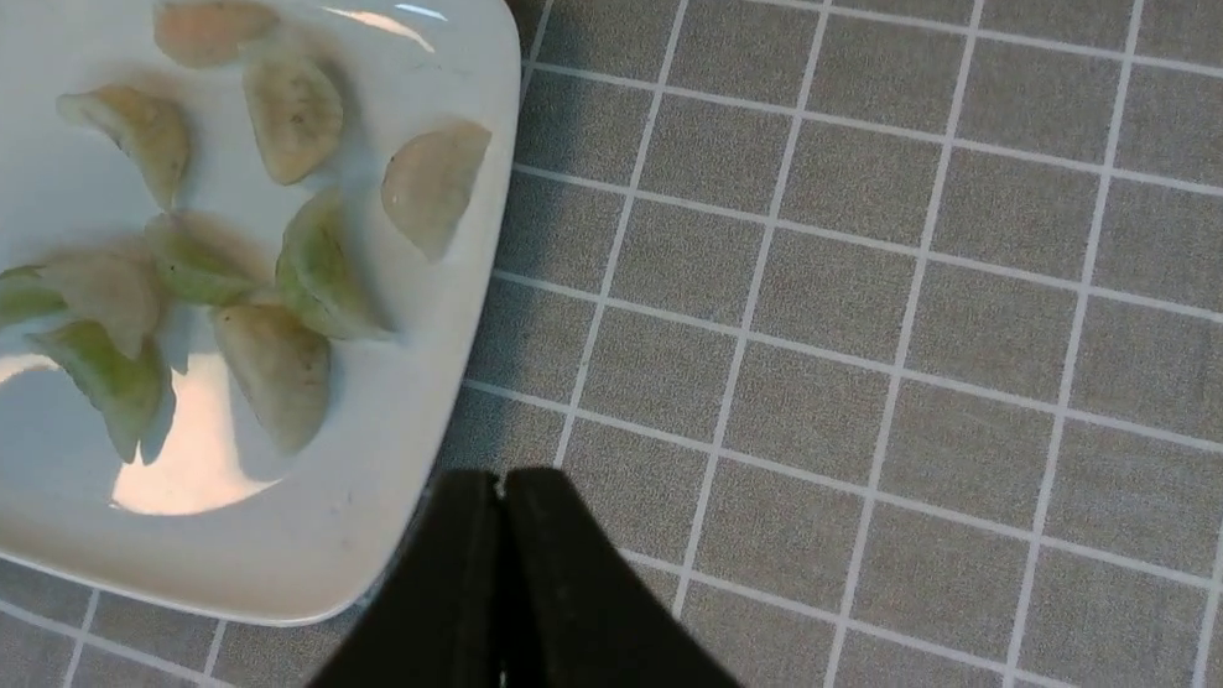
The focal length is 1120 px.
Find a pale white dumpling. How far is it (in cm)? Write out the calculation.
Position in the image: (431, 172)
Endpoints: (404, 235), (457, 122)
Size in pixels = √((457 - 404)² + (235 - 122)²) = 125 px
Actual size ≈ 4.2 cm
Depth = focal length · actual size / size in pixels = 1120 · 4.2 / 125 = 37.6 cm
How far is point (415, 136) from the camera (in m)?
0.38
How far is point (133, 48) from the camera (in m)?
0.42
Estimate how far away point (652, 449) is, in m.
0.35
